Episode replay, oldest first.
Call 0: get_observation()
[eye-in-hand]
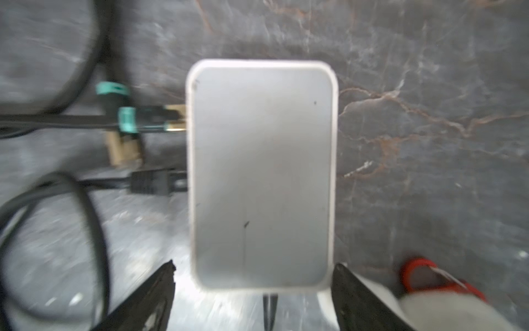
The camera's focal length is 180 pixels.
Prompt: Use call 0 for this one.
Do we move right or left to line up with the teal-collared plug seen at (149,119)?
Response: left

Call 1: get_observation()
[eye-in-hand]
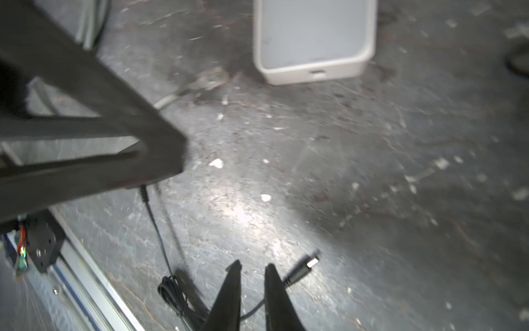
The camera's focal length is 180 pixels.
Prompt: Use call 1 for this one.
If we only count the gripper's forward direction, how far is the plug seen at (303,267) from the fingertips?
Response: 3.1 centimetres

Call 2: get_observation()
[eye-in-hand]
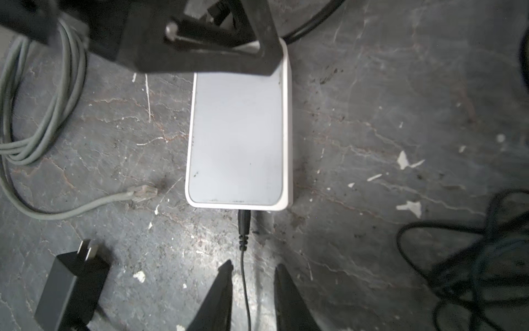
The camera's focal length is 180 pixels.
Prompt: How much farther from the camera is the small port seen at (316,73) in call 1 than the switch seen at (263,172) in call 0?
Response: 3.5 centimetres

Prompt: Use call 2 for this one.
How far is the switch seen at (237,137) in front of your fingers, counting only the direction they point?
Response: 5.0 centimetres

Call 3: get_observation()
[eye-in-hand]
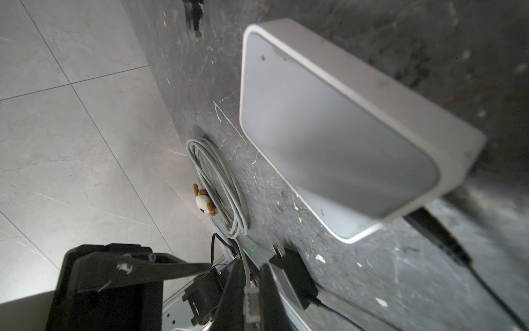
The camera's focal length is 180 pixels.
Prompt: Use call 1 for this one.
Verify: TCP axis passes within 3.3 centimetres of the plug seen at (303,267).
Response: no

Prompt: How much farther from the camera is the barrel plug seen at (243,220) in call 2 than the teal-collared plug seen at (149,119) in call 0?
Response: 2.6 centimetres

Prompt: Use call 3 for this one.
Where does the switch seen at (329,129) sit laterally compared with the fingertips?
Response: right by 3.2 centimetres

